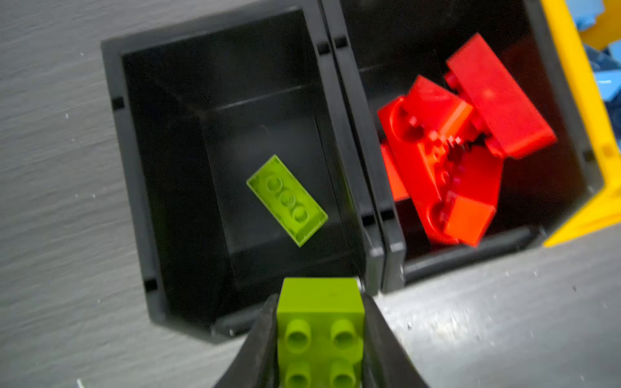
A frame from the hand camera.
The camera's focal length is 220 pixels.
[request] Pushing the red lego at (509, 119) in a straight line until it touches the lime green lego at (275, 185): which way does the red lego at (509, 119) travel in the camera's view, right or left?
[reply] Left.
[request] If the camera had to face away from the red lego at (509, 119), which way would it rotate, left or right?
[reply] Left.
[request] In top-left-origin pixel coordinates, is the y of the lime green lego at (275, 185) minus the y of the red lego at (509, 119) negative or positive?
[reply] Positive.
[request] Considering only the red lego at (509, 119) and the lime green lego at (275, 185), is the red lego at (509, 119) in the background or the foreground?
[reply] The foreground.
